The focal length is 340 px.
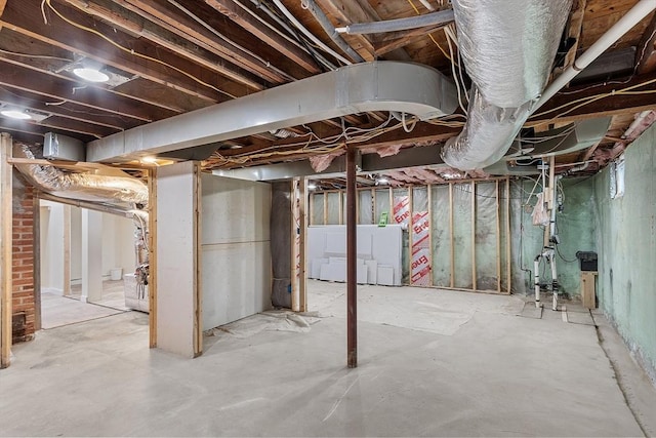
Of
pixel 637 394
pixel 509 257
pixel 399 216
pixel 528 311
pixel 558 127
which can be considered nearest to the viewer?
pixel 637 394

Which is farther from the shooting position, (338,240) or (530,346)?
(338,240)

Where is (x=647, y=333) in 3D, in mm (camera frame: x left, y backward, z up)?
(-2662, -2809, -957)

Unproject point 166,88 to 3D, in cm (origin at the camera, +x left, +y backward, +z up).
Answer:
(117, -245, 95)

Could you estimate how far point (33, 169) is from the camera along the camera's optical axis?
135 inches

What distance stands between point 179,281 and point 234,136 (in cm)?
172

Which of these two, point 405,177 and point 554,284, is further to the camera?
point 405,177

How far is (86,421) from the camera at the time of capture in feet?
7.13

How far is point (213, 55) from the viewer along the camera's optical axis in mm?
1905

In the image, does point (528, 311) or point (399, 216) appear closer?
point (528, 311)

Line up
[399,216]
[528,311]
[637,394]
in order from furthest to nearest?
[399,216] > [528,311] > [637,394]

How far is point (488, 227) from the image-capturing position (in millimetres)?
6281

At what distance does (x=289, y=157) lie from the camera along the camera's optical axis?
12.2 feet

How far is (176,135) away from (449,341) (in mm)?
3303

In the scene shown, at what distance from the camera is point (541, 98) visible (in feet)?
5.08

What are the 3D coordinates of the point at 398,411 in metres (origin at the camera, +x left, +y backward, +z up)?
(-0.47, -2.26, -1.29)

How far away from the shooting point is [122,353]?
3.33 m

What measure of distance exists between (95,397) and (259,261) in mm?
2566

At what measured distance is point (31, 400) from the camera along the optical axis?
2.43 meters

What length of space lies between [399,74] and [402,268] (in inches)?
222

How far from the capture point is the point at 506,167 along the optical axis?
4.20 meters

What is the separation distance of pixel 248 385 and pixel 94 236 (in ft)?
15.5

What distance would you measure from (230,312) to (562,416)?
3515 mm
